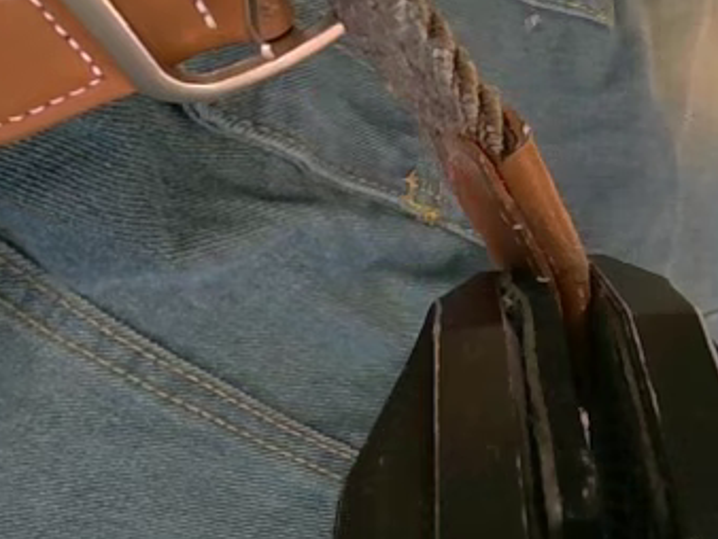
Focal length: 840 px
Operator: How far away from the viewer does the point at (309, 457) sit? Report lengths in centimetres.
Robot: approximately 21.8 centimetres
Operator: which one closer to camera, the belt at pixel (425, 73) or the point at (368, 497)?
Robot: the point at (368, 497)
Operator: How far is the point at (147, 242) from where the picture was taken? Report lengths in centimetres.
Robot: approximately 18.7 centimetres
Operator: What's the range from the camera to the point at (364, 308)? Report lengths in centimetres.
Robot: approximately 22.7 centimetres
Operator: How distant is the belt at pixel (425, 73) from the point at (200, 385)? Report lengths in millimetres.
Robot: approximately 131 millimetres
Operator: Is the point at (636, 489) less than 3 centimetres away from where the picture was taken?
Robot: nope
